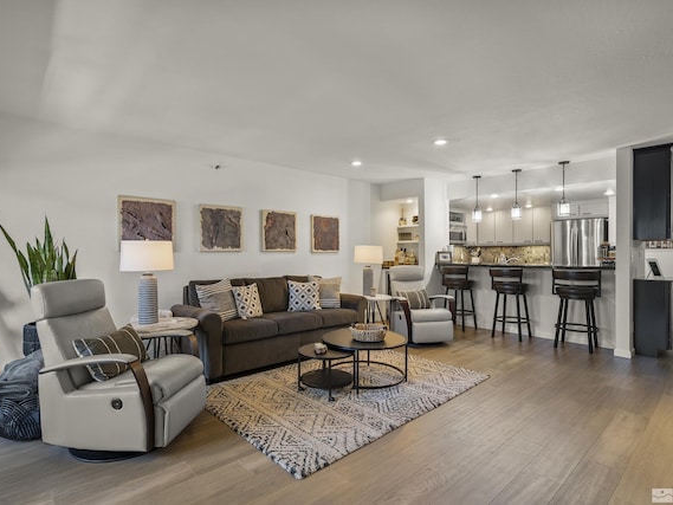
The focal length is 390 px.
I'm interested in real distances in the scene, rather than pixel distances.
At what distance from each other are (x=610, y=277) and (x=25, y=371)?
6.12m

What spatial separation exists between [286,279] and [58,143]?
282cm

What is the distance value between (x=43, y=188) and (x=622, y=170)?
6.19 metres

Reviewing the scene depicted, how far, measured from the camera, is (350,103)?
317cm

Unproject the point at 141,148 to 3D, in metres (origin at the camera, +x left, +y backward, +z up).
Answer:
(2.14, -4.23, 1.14)

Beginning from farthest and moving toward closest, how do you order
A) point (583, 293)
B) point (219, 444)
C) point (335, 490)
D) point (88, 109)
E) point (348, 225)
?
1. point (348, 225)
2. point (583, 293)
3. point (88, 109)
4. point (219, 444)
5. point (335, 490)

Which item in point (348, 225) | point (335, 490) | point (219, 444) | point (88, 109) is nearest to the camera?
point (335, 490)

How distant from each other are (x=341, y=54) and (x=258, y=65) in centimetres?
56

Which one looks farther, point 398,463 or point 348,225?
point 348,225

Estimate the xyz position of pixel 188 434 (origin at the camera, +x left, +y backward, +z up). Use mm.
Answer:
(1009, -2634, -1242)

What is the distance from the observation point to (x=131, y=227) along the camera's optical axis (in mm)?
4113

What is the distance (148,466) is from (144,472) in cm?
6

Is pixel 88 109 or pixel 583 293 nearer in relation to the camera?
pixel 88 109

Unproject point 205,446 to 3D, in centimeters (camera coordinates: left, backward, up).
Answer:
(84, -247, -124)

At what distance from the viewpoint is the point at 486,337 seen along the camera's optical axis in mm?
5563

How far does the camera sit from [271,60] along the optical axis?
247 cm

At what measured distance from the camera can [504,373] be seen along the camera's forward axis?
3948mm

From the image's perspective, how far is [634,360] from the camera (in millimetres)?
4455

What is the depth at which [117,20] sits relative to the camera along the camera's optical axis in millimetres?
2036

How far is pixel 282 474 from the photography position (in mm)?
2161

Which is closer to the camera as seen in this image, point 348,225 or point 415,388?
point 415,388

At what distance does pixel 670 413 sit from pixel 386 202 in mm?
4898

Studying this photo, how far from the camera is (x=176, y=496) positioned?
196 cm
